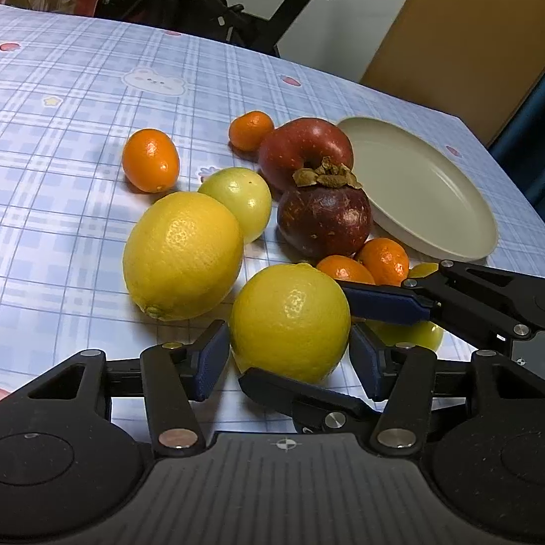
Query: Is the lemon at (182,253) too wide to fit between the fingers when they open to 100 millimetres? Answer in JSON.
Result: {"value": false}
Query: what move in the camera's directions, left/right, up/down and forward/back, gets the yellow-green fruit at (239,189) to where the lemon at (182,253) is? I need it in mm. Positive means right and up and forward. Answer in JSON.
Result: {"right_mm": -17, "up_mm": -34, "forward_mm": -53}
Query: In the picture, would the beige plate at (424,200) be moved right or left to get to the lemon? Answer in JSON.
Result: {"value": "left"}
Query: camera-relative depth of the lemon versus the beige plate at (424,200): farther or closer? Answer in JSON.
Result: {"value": "closer"}
